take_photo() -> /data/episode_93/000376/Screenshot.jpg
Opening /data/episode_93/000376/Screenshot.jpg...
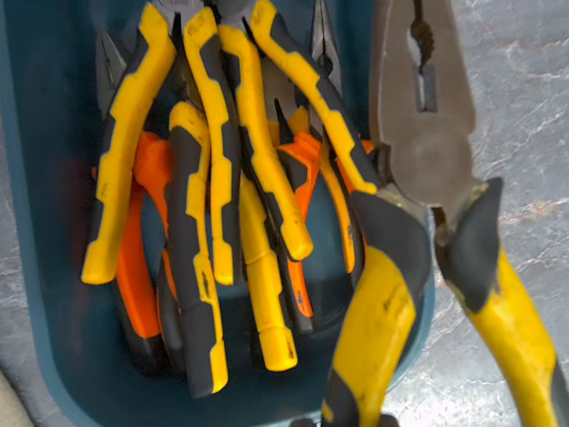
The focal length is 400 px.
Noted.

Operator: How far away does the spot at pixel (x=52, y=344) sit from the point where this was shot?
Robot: 16.4 cm.
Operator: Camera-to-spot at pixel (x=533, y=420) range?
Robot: 7.1 cm.
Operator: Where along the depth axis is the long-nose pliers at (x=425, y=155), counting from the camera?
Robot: 7.7 cm.
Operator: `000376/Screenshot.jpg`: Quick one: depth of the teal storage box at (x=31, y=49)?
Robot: 18.0 cm.
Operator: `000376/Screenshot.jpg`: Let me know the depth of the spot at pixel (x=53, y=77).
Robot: 19.1 cm.
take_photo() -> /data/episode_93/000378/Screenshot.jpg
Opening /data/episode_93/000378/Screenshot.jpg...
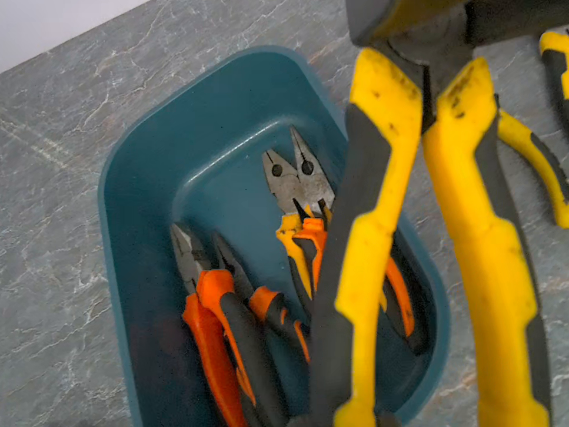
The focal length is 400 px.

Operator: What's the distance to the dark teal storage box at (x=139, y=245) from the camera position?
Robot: 28.4 cm.
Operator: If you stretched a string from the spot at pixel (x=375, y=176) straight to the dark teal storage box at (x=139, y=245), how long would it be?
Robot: 24.1 cm.
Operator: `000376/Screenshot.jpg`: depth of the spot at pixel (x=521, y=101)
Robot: 24.5 cm.
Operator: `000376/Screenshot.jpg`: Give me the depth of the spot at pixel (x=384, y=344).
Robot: 6.9 cm.
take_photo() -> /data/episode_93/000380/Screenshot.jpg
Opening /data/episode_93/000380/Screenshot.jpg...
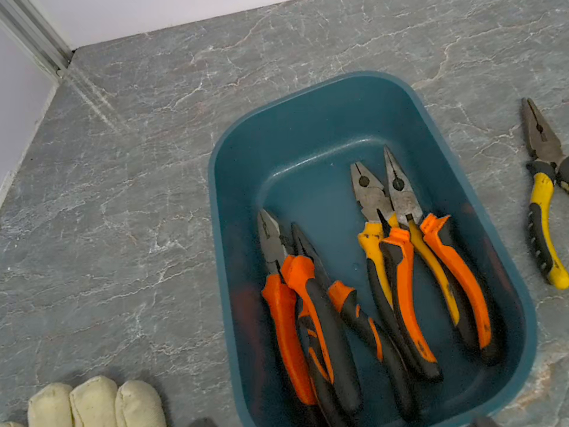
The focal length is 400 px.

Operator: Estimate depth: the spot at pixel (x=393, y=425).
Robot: 23.8 cm.
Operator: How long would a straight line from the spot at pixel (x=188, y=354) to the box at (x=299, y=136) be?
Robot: 18.6 cm.
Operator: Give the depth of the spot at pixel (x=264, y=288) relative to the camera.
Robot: 29.3 cm.
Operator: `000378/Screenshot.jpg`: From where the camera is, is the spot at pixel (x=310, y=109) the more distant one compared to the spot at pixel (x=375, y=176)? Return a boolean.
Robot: True
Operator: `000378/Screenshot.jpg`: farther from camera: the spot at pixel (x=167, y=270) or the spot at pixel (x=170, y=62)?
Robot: The spot at pixel (x=170, y=62).
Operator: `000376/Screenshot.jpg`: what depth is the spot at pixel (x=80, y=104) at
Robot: 20.8 cm.
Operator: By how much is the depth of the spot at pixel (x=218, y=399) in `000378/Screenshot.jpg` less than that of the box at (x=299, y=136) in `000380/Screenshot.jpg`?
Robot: 10.3 cm.
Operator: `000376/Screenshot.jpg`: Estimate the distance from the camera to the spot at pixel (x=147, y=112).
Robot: 21.2 cm.
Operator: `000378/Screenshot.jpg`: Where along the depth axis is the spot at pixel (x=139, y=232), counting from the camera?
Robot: 29.1 cm.
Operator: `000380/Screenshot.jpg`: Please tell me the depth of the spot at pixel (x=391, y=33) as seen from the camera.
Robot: 42.1 cm.
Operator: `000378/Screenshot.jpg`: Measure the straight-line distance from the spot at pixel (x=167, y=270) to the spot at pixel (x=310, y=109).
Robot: 14.9 cm.
